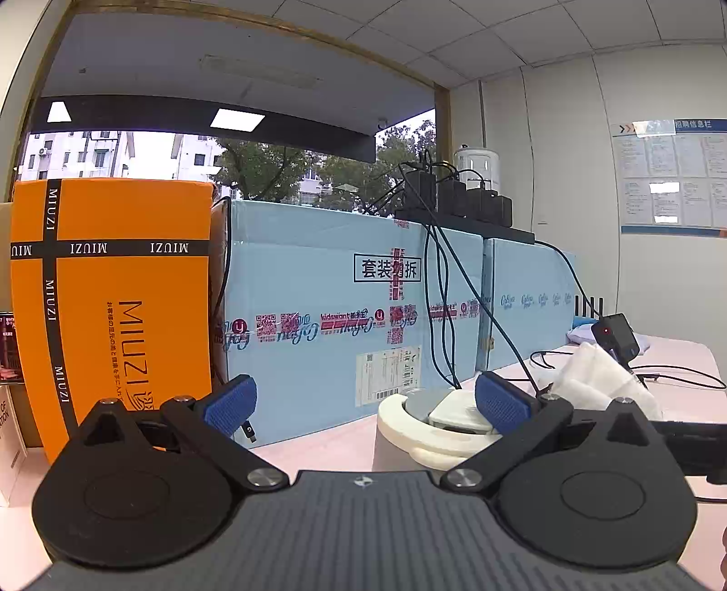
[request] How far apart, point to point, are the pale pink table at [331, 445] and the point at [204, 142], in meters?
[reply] 3.77 meters.
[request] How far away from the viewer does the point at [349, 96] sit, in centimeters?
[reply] 310 centimeters.
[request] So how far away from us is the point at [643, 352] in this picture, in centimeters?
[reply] 73 centimeters.
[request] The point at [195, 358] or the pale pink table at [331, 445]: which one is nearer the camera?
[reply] The point at [195, 358].
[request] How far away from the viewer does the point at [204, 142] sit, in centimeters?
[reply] 317 centimeters.
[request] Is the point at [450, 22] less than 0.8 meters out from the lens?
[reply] Nope.
